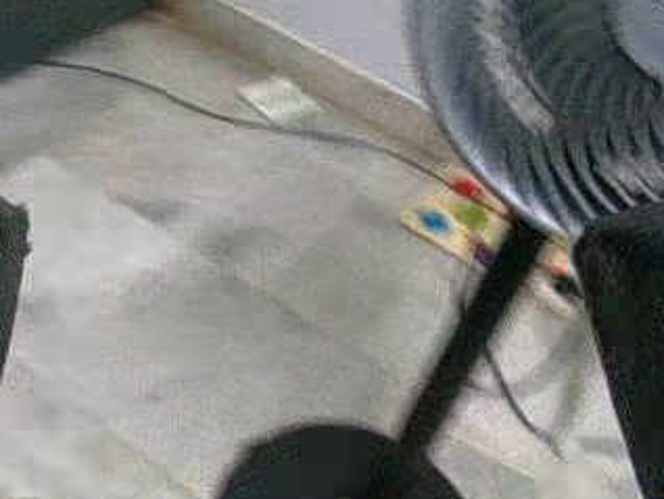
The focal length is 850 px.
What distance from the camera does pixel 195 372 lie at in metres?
0.97

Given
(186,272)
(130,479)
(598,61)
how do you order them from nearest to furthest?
1. (598,61)
2. (130,479)
3. (186,272)

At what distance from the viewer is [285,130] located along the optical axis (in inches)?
51.69

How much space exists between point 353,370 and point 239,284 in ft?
0.59

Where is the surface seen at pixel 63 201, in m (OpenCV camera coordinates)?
(-0.360, -0.064, 1.093)

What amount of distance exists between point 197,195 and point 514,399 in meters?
0.49

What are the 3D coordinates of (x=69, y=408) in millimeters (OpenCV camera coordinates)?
(-284, 172, 897)

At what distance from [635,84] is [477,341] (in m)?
0.30

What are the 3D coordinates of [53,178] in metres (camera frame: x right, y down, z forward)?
(-0.383, -0.097, 1.115)

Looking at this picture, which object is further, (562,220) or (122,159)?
(122,159)

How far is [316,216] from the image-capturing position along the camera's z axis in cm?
119.6

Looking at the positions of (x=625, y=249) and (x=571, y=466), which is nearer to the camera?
(x=625, y=249)

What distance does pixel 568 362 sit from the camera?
113.1 cm

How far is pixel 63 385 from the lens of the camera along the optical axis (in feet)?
3.00

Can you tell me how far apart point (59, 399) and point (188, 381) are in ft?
0.48

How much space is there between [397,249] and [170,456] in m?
0.45

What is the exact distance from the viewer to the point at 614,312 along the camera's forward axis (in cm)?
9.7

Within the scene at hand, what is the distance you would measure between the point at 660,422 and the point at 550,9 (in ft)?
1.15

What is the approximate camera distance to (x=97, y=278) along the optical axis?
1.02 meters

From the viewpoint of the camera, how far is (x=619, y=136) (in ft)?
1.36

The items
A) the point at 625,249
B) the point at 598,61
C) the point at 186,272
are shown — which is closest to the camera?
the point at 625,249

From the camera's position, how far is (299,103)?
53.75 inches
